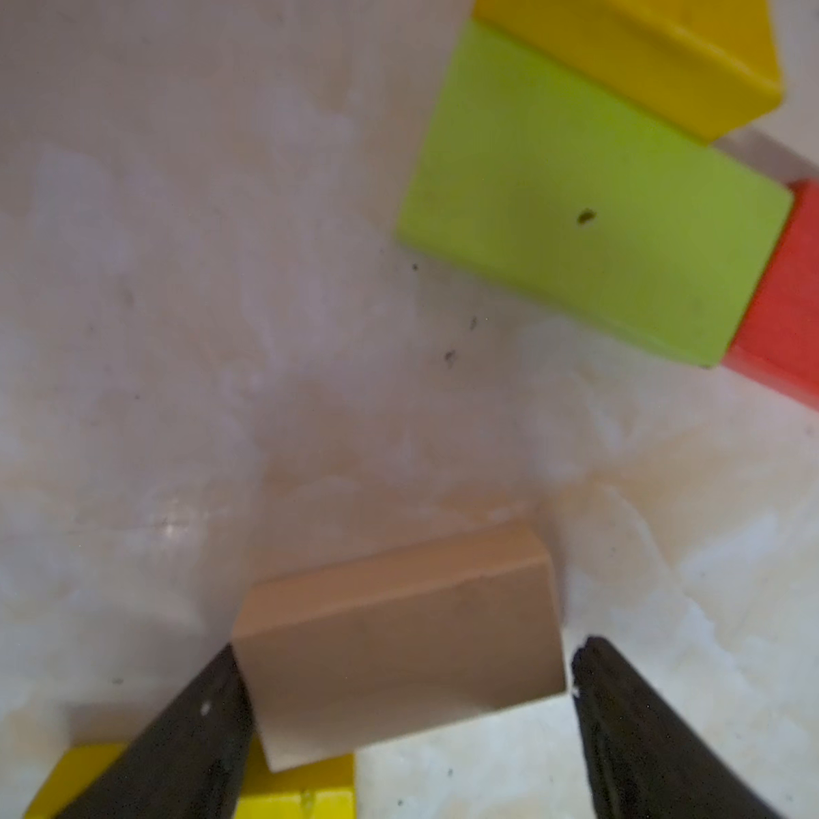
Guess how far the tan block seen at x=396, y=643 is from the lens. Measure in millimetres.
Answer:
84 millimetres
real length of the lime green block seen at x=564, y=194? Measure in millimetres.
Answer:
60 millimetres
Depth reading at the lime green block seen at x=564, y=194? Measure in millimetres.
Answer:
72 millimetres
What would the tan block seen at x=396, y=643 measure tip to tip? Measure in millimetres.
Answer:
58 millimetres
